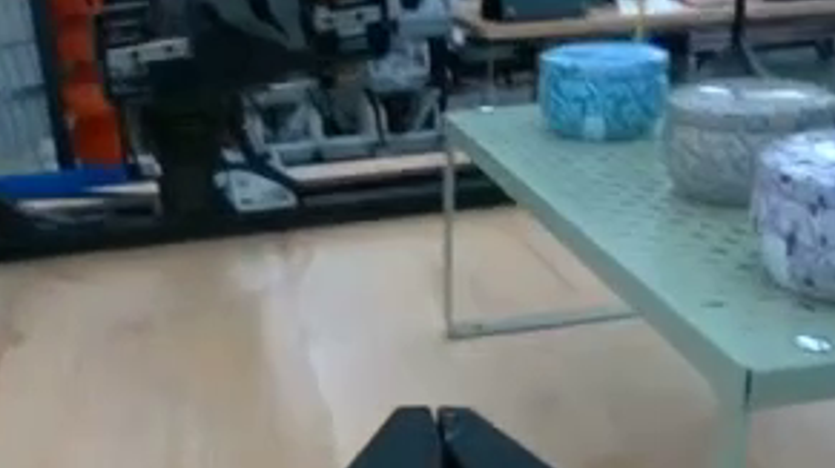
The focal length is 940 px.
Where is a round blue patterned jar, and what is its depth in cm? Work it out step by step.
Location: (604, 78)
Endpoints: (604, 44), (604, 139)
Apparent size = 139 - 44 = 95 px
True size: about 4.6 cm
Depth = focal length * true size / apparent size = 940 * 4.6 / 95 = 45.5 cm
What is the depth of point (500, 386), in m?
0.511
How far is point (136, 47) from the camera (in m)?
0.526
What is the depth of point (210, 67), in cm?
53.1
